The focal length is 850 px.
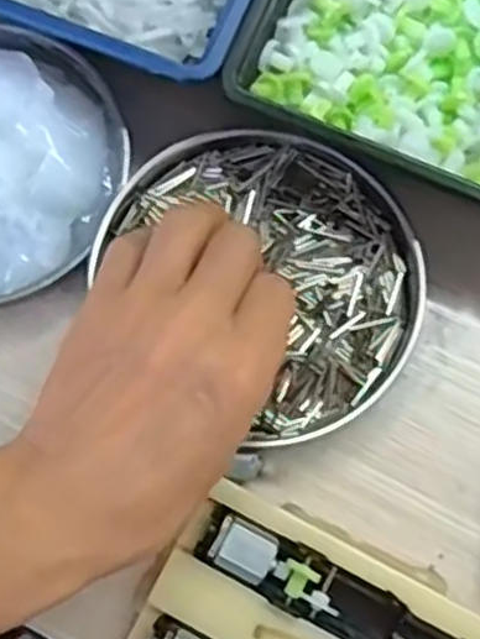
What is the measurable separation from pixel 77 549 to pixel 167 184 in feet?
0.550

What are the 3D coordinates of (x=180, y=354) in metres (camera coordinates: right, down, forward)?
(-0.020, 0.012, 0.285)

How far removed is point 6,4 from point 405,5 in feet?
0.564

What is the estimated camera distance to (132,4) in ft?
1.214

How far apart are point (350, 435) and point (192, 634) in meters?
0.105

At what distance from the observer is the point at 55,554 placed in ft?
0.885

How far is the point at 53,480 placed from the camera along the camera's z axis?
275 mm

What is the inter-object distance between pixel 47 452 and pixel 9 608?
49 millimetres

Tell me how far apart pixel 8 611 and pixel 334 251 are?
19.7 cm

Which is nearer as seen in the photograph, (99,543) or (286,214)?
(99,543)

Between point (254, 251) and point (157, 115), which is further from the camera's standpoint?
point (157, 115)

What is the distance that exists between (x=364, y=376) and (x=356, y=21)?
151 millimetres

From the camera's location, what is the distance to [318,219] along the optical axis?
37.3 centimetres

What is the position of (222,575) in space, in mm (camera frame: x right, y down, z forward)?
(-7, 99, 330)

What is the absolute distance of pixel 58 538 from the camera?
271 mm

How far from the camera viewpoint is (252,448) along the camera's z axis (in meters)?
0.342

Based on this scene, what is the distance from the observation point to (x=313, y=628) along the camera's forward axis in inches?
12.88

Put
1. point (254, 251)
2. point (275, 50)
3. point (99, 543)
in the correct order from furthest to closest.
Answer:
point (275, 50) → point (254, 251) → point (99, 543)

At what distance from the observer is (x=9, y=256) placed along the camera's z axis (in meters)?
0.360

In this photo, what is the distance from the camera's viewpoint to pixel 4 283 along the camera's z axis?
35.3 cm

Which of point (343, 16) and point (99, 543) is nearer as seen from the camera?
point (99, 543)

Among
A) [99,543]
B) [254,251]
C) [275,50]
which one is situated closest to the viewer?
[99,543]

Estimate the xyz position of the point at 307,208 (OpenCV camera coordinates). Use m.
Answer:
(0.029, -0.049, 0.374)
